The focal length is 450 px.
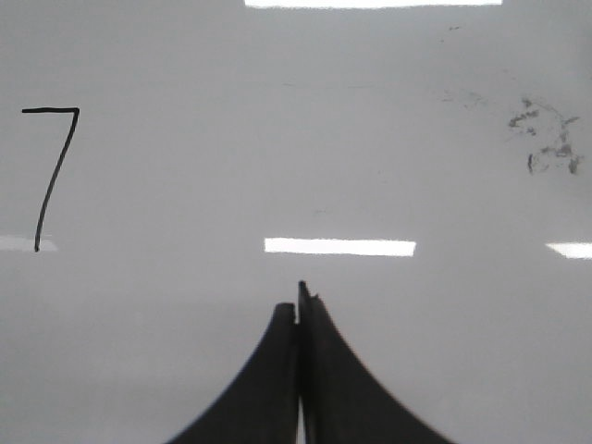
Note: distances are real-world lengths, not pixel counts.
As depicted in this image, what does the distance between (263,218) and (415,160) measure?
0.122m

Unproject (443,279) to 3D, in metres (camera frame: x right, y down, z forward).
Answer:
(0.108, 0.049, 0.328)

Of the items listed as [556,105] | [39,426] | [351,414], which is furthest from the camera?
[556,105]

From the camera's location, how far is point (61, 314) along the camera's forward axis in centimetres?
33.1

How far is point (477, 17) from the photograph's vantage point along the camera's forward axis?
357mm

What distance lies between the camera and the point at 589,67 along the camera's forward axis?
349 mm

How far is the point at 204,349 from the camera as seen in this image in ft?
1.068

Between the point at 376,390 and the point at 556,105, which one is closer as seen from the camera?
the point at 376,390

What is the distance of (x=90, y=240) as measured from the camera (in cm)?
33.8

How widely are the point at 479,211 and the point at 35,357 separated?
336 mm

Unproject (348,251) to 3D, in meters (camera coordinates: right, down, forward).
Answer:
(0.040, 0.029, 0.332)

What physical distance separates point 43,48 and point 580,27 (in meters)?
0.417

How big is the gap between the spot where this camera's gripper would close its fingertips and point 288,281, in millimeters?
215

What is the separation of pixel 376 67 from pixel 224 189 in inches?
5.90

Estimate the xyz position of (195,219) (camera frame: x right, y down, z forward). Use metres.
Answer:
(-0.072, 0.006, 0.338)

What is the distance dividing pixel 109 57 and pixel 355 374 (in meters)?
0.351

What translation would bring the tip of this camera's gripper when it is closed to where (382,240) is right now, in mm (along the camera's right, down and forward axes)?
(62, -10, 216)

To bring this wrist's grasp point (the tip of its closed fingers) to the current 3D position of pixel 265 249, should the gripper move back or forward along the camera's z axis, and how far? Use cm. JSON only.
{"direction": "forward", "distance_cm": 21.8}

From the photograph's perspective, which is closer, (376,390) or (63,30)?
(376,390)

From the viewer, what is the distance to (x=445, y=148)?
342mm

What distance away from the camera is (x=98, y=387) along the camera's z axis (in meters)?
0.324

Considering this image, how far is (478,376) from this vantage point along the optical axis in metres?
0.318

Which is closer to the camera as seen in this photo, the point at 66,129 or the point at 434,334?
the point at 434,334

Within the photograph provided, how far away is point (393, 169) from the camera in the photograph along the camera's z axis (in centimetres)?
34.1

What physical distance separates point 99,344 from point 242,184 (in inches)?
6.04

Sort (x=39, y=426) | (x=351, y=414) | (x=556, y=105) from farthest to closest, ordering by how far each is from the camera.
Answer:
(x=556, y=105) > (x=39, y=426) > (x=351, y=414)

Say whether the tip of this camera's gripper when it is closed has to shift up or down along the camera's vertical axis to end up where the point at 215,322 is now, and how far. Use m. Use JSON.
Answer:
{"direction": "down", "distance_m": 0.048}
